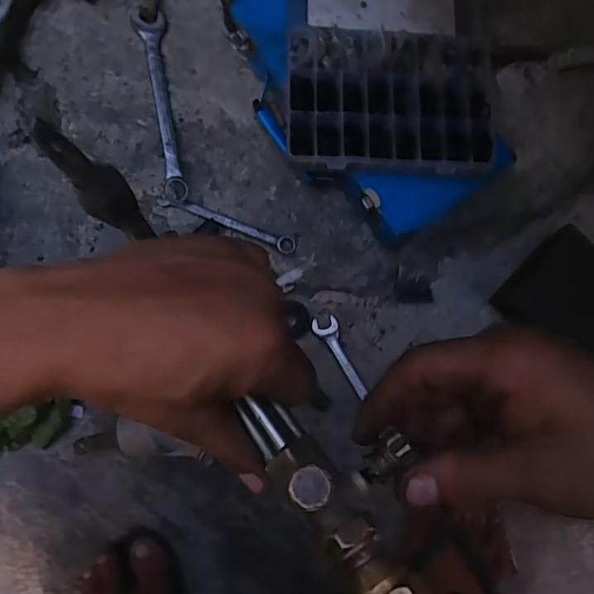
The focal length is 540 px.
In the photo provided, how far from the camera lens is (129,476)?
1.800ft

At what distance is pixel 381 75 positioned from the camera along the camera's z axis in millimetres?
511

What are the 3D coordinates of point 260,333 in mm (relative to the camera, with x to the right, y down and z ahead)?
(-15, 15, 218)

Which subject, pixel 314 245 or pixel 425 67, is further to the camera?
pixel 314 245

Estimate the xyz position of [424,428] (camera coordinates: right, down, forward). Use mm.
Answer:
(61, 63, 256)

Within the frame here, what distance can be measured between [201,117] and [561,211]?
0.434 metres

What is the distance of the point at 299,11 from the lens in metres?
0.545

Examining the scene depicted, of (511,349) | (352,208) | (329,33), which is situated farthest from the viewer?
(352,208)

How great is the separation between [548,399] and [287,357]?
4.10 inches

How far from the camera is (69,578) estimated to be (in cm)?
53.7

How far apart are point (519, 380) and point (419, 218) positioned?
339 mm

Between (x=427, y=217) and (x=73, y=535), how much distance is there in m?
0.480

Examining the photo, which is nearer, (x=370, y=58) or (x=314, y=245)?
(x=370, y=58)

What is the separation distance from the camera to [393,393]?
229 mm

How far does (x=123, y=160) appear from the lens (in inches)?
23.30

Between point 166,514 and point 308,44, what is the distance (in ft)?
1.600

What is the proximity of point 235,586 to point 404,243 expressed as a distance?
0.398m

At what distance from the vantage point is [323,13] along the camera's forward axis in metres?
0.548

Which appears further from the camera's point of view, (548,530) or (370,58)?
(548,530)

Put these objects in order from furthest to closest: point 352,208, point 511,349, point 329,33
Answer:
point 352,208, point 329,33, point 511,349

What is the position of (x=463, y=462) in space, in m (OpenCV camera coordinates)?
(0.068, 0.068, 0.218)

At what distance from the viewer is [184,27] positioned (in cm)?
59.9

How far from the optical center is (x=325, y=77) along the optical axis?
0.511m
